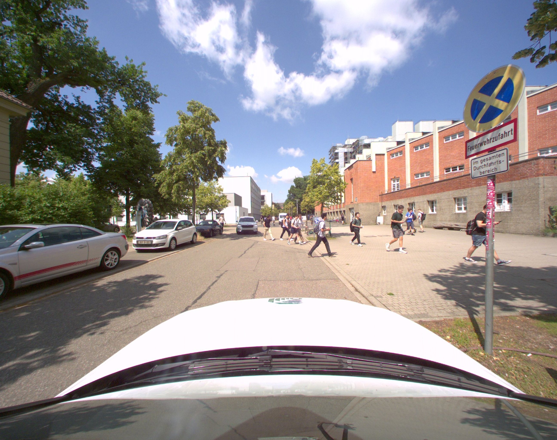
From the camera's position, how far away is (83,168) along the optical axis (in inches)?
723

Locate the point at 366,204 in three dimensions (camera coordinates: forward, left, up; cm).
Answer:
(2906, -1172, 191)

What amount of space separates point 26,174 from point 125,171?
328 inches

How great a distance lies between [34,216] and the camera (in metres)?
7.92

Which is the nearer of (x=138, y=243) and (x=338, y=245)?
(x=138, y=243)

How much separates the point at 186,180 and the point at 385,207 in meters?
24.9

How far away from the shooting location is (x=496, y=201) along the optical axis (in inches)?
531

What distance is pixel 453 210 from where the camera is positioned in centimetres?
1665

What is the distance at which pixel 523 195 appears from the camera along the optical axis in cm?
1177

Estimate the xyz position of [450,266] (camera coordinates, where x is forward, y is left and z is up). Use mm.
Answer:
(5939, -4785, -1357)

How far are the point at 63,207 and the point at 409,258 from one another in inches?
552

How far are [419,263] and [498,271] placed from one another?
1.72 meters

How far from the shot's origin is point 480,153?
2329 mm

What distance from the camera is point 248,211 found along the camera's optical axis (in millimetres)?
72485

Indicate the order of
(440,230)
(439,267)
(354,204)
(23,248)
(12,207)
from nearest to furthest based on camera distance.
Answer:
(23,248), (439,267), (12,207), (440,230), (354,204)

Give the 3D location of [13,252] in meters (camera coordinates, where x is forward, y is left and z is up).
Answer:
(3.93, 5.08, -0.63)

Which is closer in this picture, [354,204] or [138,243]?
[138,243]

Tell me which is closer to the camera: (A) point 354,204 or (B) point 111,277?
(B) point 111,277

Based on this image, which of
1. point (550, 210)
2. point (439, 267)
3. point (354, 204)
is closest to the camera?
point (439, 267)

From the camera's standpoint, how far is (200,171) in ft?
41.0

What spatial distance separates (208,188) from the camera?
32.4 metres

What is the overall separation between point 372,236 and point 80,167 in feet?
81.7

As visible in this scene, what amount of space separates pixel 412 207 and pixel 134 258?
24.5m
